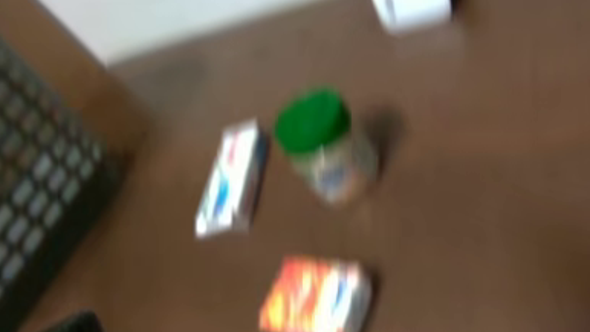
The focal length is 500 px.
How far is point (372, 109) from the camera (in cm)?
51.0
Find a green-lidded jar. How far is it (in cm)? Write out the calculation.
Pixel: (332, 155)
Edge pixels: (297, 100), (358, 195)
Span in pixels = sqrt((358 - 297)**2 + (195 - 100)**2) = 113 px
True span ~ 9.8 cm
Depth = focal length * true span / span in pixels = 500 * 9.8 / 113 = 43.4 cm
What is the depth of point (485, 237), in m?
0.354
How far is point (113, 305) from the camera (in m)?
0.507
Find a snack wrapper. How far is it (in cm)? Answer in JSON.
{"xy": [315, 306], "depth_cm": 35.8}
